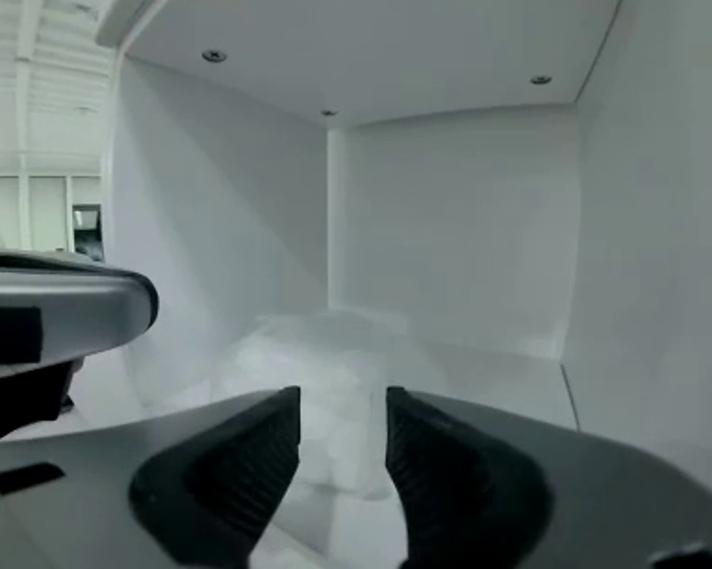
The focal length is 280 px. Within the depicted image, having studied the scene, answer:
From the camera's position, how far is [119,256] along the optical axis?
13.4cm

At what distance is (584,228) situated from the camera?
0.188 m

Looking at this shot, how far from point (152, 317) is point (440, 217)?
9.62 inches

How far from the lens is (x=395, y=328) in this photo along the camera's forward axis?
31.1cm

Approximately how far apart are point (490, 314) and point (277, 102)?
27.6 centimetres

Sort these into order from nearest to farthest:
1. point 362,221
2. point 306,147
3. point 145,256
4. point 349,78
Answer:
1. point 145,256
2. point 349,78
3. point 306,147
4. point 362,221

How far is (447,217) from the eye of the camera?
0.258 metres

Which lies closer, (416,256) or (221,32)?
(221,32)

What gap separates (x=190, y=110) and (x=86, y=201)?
5729 millimetres

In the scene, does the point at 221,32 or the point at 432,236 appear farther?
the point at 432,236

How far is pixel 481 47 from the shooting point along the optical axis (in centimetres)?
12.5

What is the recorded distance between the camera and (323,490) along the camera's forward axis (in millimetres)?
112

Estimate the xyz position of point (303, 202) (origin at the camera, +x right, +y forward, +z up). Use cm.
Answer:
(-5.3, 26.8, 8.1)

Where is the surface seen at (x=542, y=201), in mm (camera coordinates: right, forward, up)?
(163, 213, 69)

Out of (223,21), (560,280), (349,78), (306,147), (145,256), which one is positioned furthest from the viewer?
(306,147)

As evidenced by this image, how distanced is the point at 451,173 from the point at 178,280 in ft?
0.812

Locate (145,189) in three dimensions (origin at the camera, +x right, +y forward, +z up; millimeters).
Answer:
(-128, 138, 55)

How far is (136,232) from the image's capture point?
0.139 metres

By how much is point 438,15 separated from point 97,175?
19.232ft

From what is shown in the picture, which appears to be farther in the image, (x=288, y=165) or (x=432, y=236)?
(x=432, y=236)

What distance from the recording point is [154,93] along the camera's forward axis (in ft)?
0.412

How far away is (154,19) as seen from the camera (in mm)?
84
